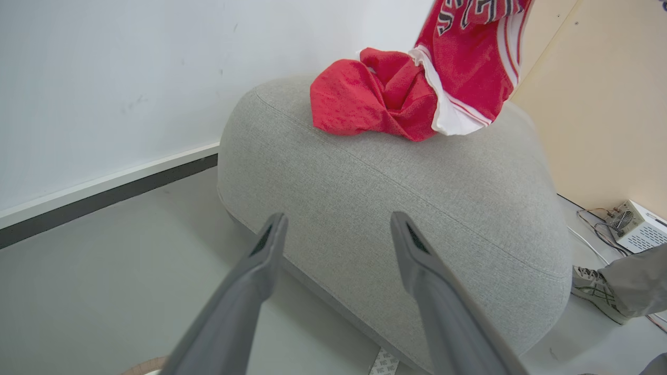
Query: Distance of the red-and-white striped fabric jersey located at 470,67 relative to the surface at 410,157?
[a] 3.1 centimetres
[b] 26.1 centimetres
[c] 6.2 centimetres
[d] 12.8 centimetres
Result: [d] 12.8 centimetres
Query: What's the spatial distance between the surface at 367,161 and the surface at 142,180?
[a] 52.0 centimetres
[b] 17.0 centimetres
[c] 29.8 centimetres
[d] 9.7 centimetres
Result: [a] 52.0 centimetres
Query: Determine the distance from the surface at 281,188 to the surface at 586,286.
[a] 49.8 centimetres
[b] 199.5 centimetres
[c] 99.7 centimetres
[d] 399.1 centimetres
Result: [c] 99.7 centimetres
